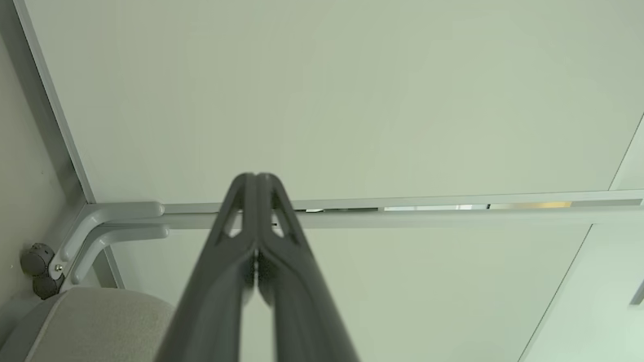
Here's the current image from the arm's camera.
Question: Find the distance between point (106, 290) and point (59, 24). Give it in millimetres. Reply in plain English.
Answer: It comes to 487 millimeters.

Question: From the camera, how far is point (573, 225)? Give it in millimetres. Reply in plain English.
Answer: Looks like 1016 millimeters.

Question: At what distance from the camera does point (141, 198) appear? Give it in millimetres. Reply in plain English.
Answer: Point (141, 198) sits about 857 millimeters away.

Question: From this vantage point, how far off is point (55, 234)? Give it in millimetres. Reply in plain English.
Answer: 801 millimeters from the camera.

